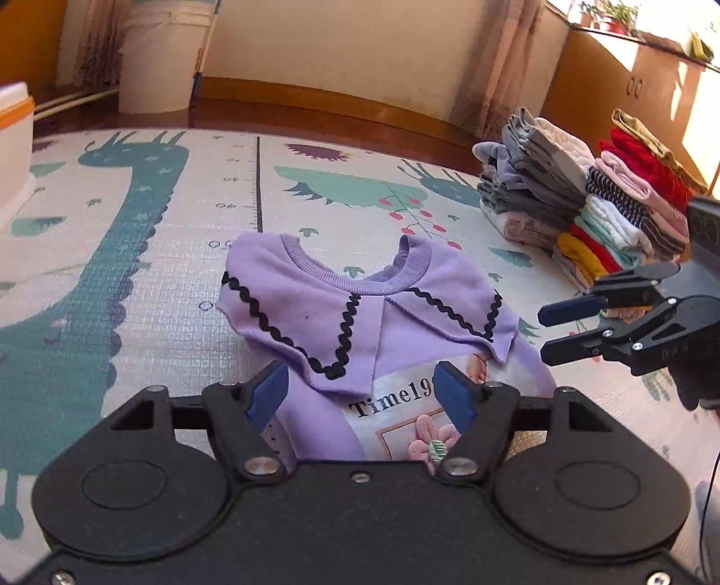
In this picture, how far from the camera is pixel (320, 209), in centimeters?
approximately 49.2 cm
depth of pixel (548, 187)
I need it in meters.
approximately 0.556 m
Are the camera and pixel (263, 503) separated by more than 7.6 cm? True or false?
false
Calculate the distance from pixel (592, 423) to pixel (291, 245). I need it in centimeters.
approximately 24.0 cm
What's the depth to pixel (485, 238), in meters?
approximately 0.586 m
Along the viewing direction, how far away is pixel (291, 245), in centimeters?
approximately 26.4 cm
